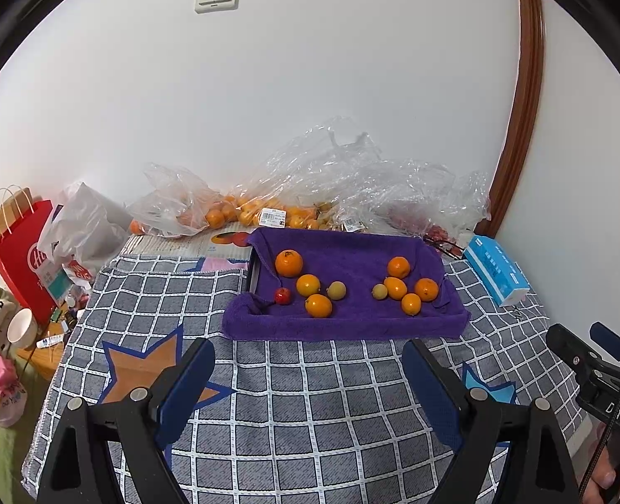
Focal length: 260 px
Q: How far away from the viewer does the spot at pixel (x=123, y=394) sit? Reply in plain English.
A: The spot at pixel (x=123, y=394) sits 20.1 cm from the camera.
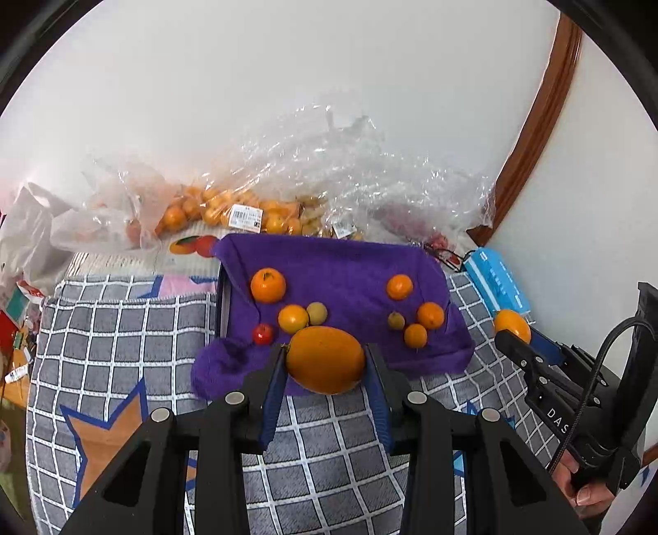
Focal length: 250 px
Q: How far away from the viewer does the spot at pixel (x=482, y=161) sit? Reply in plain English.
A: The spot at pixel (x=482, y=161) sits 49.2 cm from the camera.
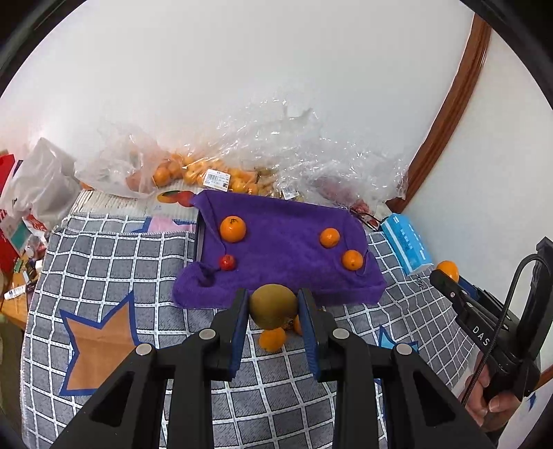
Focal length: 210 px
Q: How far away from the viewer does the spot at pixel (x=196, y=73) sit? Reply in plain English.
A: The spot at pixel (x=196, y=73) sits 32.0 cm from the camera.
